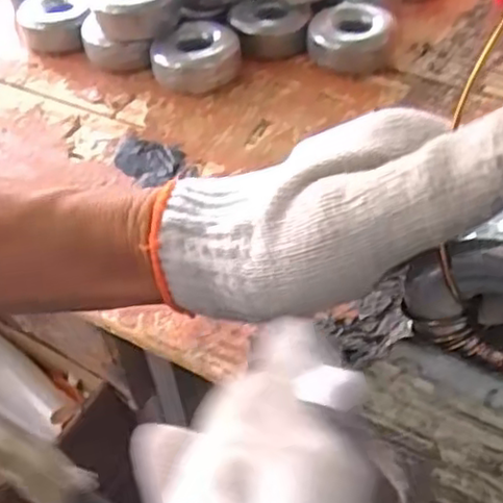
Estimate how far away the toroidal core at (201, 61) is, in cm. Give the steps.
Opposite edges: (150, 57), (241, 57)
Physical size ≈ 7.7 cm
Size in the image = 241 - 150 = 91 px
Focal length ≈ 720 px
Distance = focal length · physical size / size in the image = 720 · 7.7 / 91 = 60.9 cm
